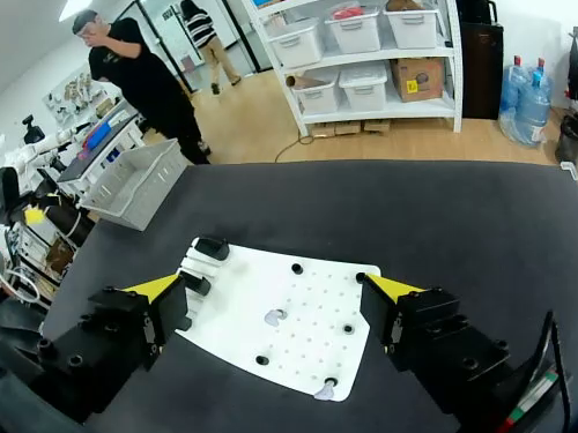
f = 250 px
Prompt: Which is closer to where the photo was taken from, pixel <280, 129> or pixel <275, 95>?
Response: Pixel <280, 129>, I think.

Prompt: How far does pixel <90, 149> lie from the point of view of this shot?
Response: Pixel <90, 149> sits about 1.5 m away.

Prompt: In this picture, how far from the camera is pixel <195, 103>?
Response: 3.4 m or so.

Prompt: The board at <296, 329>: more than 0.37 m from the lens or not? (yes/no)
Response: no

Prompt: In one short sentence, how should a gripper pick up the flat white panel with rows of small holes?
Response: Grip it gently by its edges and keep it level so the loose pieces on it don't slide off.

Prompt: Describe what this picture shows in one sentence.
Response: Two black robot grippers with yellow tips reach over a white perforated board on a dark table, with people, a crate and storage shelves in the room behind.

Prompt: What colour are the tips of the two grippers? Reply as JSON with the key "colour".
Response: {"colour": "yellow"}

